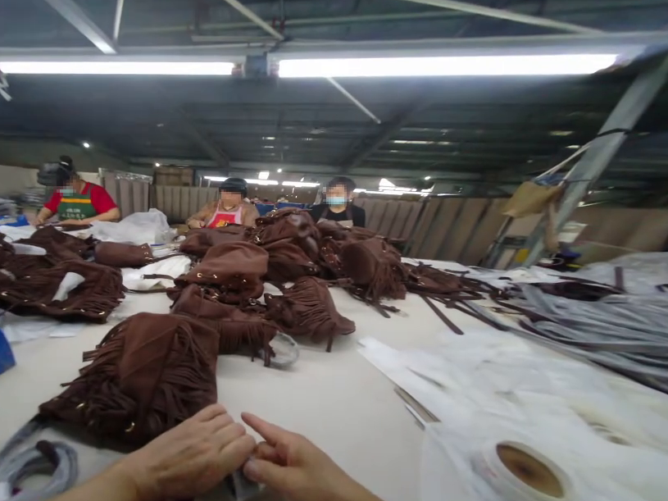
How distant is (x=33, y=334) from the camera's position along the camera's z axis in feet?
1.094

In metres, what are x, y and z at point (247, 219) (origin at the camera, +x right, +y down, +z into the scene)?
(-0.613, -0.306, 1.851)

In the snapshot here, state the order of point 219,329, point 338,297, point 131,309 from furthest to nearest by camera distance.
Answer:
point 338,297
point 131,309
point 219,329

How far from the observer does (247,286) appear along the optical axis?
0.650m

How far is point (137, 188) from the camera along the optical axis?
8.110 ft

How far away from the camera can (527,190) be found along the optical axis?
5.180ft

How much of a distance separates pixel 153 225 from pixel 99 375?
1397mm

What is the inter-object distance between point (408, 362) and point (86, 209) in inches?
86.37

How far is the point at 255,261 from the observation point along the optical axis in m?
0.686

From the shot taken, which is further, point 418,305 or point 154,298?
point 418,305

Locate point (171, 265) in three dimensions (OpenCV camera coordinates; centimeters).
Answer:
(-59.6, 7.3, 84.7)

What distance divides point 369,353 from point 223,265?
43.0 cm

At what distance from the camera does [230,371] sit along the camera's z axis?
17.53 inches

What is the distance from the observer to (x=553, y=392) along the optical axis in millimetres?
625

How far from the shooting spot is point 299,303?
2.112ft

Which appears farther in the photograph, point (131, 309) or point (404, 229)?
point (404, 229)

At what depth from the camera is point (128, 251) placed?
0.828 meters

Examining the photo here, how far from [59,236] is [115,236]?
0.349 metres

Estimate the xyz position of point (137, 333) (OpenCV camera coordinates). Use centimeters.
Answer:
(-28.8, 17.1, 31.3)

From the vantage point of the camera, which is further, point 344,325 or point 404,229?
point 404,229

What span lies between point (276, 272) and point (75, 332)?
66.7 centimetres

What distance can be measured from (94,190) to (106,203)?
149 millimetres

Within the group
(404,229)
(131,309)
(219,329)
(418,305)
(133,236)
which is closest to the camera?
(219,329)
